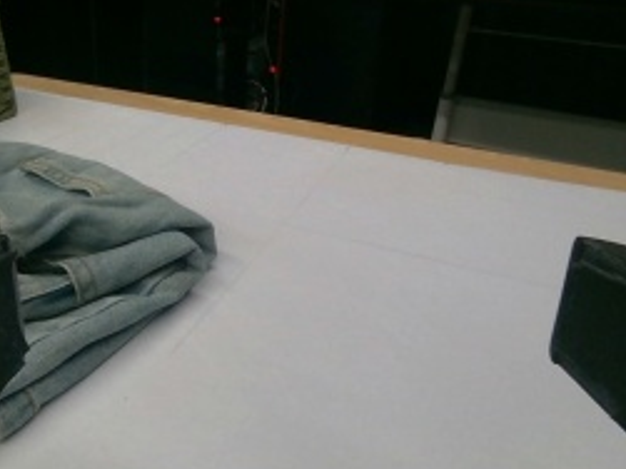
Operator: What's the front-to-back distance from the spot at (313, 382) to the spot at (362, 81), relative to the camera? No need to be exact.
Robot: roughly 1.54 metres
Operator: How far does the spot at (170, 3) lie from the point of view of this shot? No need to be exact.
Robot: roughly 1.46 metres
Operator: please estimate depth for the spot at (584, 215)
No need to be exact.
Robot: roughly 0.40 metres
